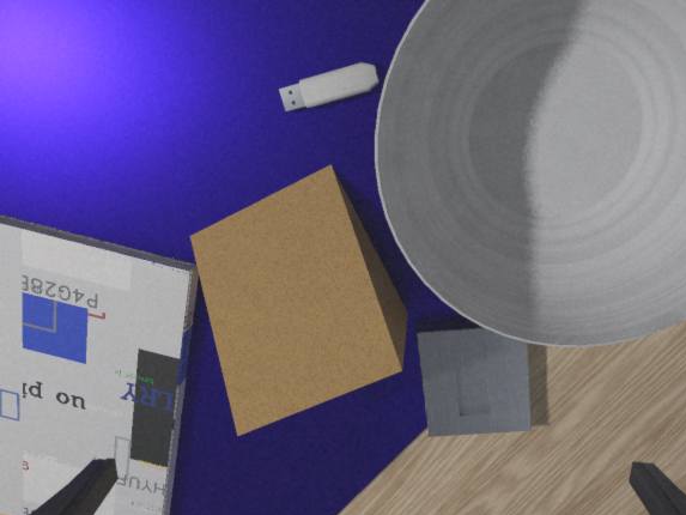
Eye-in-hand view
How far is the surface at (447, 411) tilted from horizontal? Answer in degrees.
0 deg
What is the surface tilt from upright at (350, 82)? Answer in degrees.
90 deg
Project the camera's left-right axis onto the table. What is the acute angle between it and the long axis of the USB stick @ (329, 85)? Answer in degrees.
16 deg
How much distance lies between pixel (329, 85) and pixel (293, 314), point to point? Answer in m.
0.122m
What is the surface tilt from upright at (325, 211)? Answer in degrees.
55 deg
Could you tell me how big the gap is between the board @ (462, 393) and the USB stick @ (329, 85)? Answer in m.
0.139m
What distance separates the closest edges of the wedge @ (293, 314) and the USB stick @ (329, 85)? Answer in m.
0.032m
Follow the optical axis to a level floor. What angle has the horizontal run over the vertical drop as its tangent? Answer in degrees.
20 deg
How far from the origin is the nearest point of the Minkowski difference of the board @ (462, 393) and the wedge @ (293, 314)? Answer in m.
0.009m
